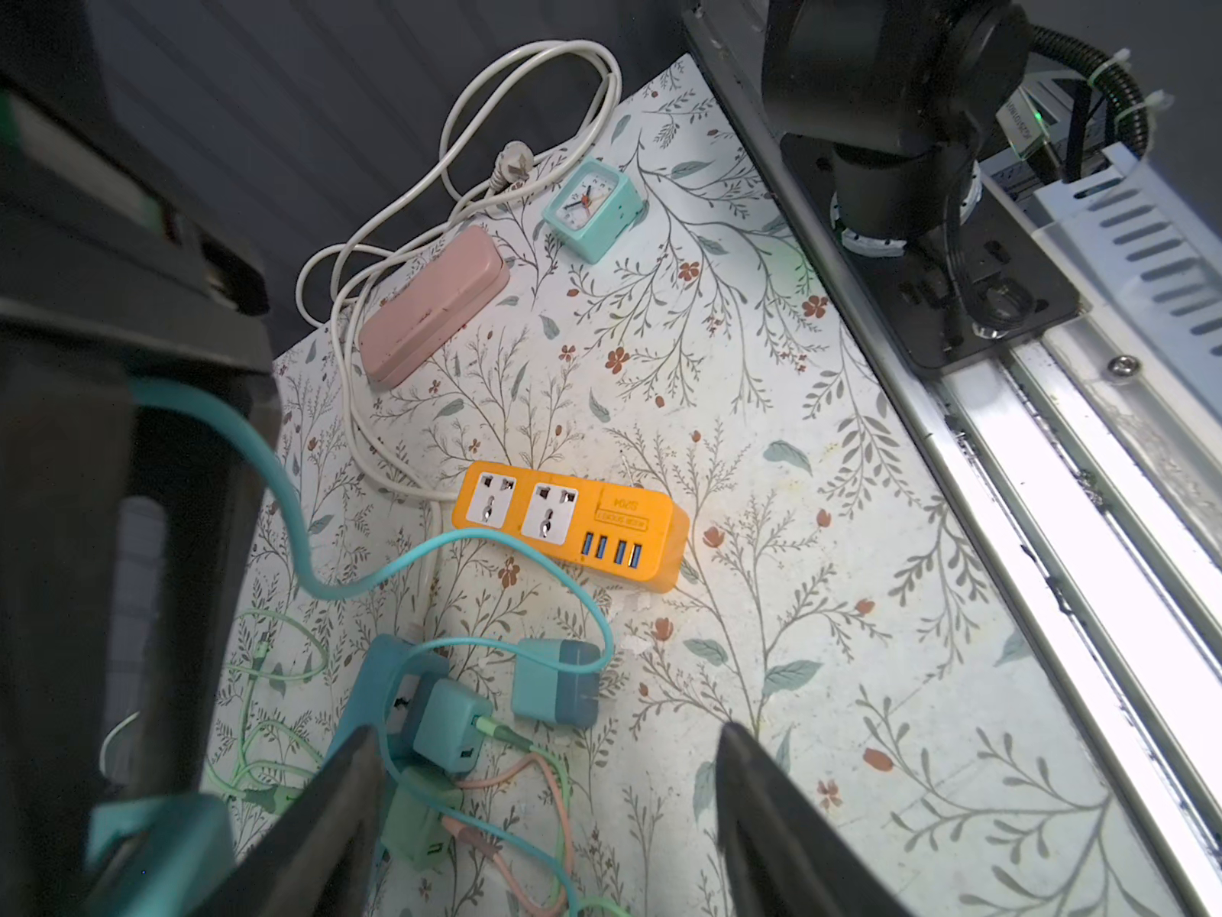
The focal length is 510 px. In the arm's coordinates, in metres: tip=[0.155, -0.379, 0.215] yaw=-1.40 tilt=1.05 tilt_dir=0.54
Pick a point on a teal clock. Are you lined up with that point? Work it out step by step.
Teal clock: pixel (593, 206)
Spot straight below the gripper: (769, 742)
Gap right in the picture ≈ -0.059 m
Gap up in the picture ≈ 0.354 m
Picture right, in the arm's axes = (cos(yaw), sin(yaw)) = (cos(-1.40), sin(-1.40)) = (0.170, -0.985)
Picture up, in the arm's axes = (-sin(yaw), cos(yaw)) = (0.985, 0.170)
Move = gap right × picture right + gap up × picture up = -0.059 × (0.170, -0.985) + 0.354 × (0.985, 0.170) = (0.339, 0.118) m
Goal = tip + move = (0.155, -0.379) + (0.339, 0.118) = (0.494, -0.261) m
Length of the move = √(0.339² + 0.118²) = 0.359 m
Lined up (within 0.02 m)? 0.359 ≥ 0.02, so no
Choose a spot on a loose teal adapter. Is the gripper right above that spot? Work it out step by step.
Loose teal adapter: pixel (554, 684)
Spot straight below the gripper: (769, 742)
Gap right in the picture ≈ -0.101 m
Gap up in the picture ≈ 0.027 m
Picture right, in the arm's axes = (cos(yaw), sin(yaw)) = (cos(-1.40), sin(-1.40)) = (0.170, -0.985)
Picture up, in the arm's axes = (-sin(yaw), cos(yaw)) = (0.985, 0.170)
Move = gap right × picture right + gap up × picture up = -0.101 × (0.170, -0.985) + 0.027 × (0.985, 0.170) = (0.009, 0.104) m
Goal = tip + move = (0.155, -0.379) + (0.009, 0.104) = (0.164, -0.275) m
Length of the move = √(0.009² + 0.104²) = 0.104 m
Lined up (within 0.02 m)? 0.104 ≥ 0.02, so no
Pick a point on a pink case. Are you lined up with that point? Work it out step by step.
Pink case: pixel (434, 305)
Spot straight below the gripper: (769, 742)
Gap right in the picture ≈ -0.219 m
Gap up in the picture ≈ 0.331 m
Picture right, in the arm's axes = (cos(yaw), sin(yaw)) = (cos(-1.40), sin(-1.40)) = (0.170, -0.985)
Picture up, in the arm's axes = (-sin(yaw), cos(yaw)) = (0.985, 0.170)
Move = gap right × picture right + gap up × picture up = -0.219 × (0.170, -0.985) + 0.331 × (0.985, 0.170) = (0.289, 0.272) m
Goal = tip + move = (0.155, -0.379) + (0.289, 0.272) = (0.444, -0.107) m
Length of the move = √(0.289² + 0.272²) = 0.397 m
Lined up (within 0.02 m)? 0.397 ≥ 0.02, so no
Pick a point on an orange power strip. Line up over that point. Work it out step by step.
Orange power strip: pixel (566, 516)
Spot straight below the gripper: (769, 742)
Gap right in the picture ≈ -0.089 m
Gap up in the picture ≈ 0.115 m
Picture right, in the arm's axes = (cos(yaw), sin(yaw)) = (cos(-1.40), sin(-1.40)) = (0.170, -0.985)
Picture up, in the arm's axes = (-sin(yaw), cos(yaw)) = (0.985, 0.170)
Move = gap right × picture right + gap up × picture up = -0.089 × (0.170, -0.985) + 0.115 × (0.985, 0.170) = (0.098, 0.107) m
Goal = tip + move = (0.155, -0.379) + (0.098, 0.107) = (0.253, -0.272) m
Length of the move = √(0.098² + 0.107²) = 0.145 m
Lined up before the move (within 0.02 m)? 0.145 ≥ 0.02, so no
